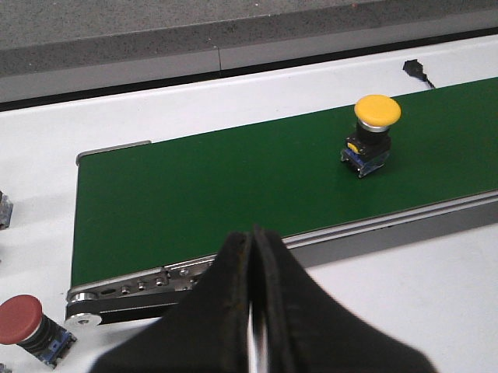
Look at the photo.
Viewing this image upside down (turned, not mirrored), which side of the yellow cap seen at (x=377, y=110) is the red button seen at (x=21, y=314) on, left or right?
[a] right
[b] left
=> a
Which side of centre would the yellow cap seen at (x=377, y=110) appear on in a copy of this photo wrongly mirrored left-to-right twice, right or left?
[a] right
[b] left
=> a
